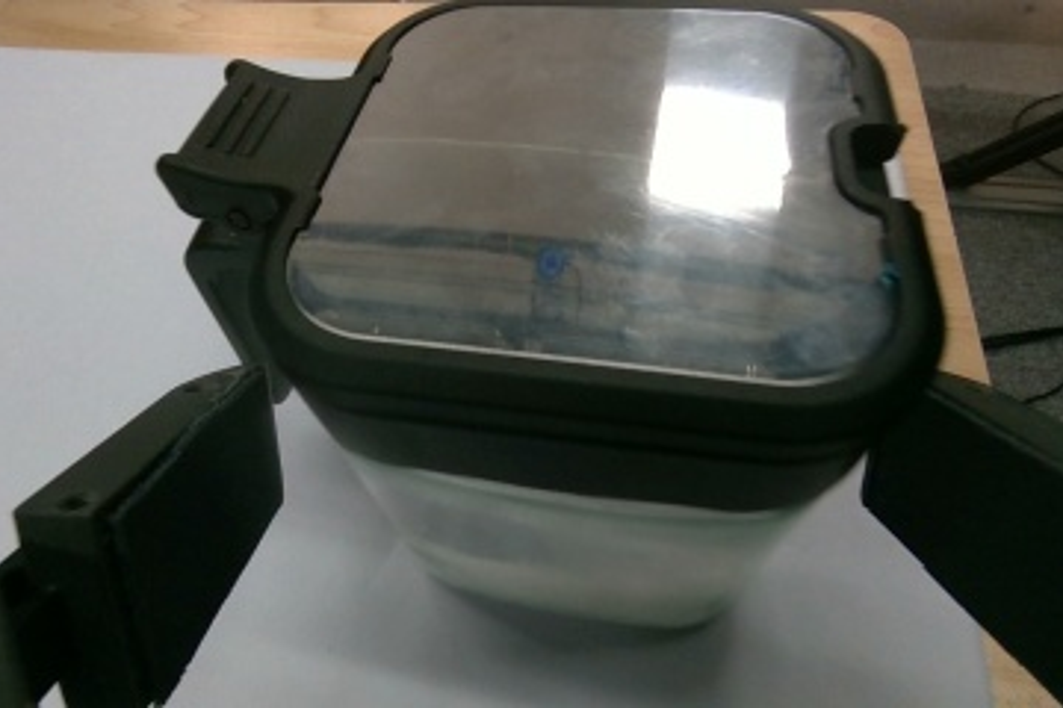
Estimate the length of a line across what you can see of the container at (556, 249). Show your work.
True span ≈ 7.3 cm
Edge pixels: (300, 391), (913, 216)
Apparent span = √((913 - 300)² + (391 - 216)²) = 637 px
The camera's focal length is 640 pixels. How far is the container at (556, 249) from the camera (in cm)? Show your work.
Distance = focal length · true span / apparent span = 640 · 7.3 / 637 = 7.3 cm
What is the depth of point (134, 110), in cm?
25.1
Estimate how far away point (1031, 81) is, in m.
1.302
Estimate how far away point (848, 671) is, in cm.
12.1
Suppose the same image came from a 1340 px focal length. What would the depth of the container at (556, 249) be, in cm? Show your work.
Distance = focal length · true span / apparent span = 1340 · 7.3 / 637 = 15.4 cm
